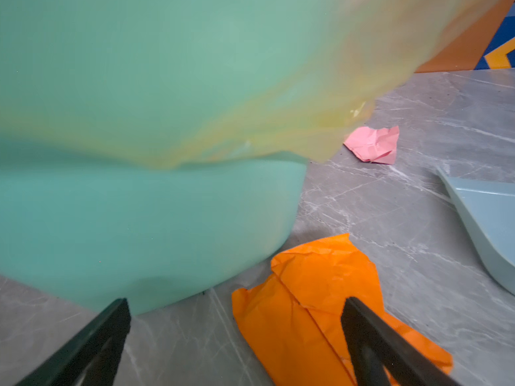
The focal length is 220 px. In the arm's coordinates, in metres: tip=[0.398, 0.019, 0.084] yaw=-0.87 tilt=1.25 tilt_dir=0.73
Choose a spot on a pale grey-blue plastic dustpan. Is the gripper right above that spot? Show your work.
Pale grey-blue plastic dustpan: pixel (498, 227)
Spot straight below the gripper: (245, 350)
Error right in the picture ~ 0.204 m
Error up in the picture ~ 0.067 m
Picture right, in the arm's axes = (cos(yaw), sin(yaw)) = (cos(-0.87), sin(-0.87)) = (0.645, -0.764)
Picture up, in the arm's axes = (-sin(yaw), cos(yaw)) = (0.764, 0.645)
Move = error right * picture right + error up * picture up = 0.204 * (0.645, -0.764) + 0.067 * (0.764, 0.645) = (0.183, -0.113) m
Target = tip + move = (0.398, 0.019) + (0.183, -0.113) = (0.581, -0.094) m
Distance to move = sqrt(0.183**2 + (-0.113)**2) = 0.215 m
Lined up (within 0.02 m)? 0.215 >= 0.02, so no
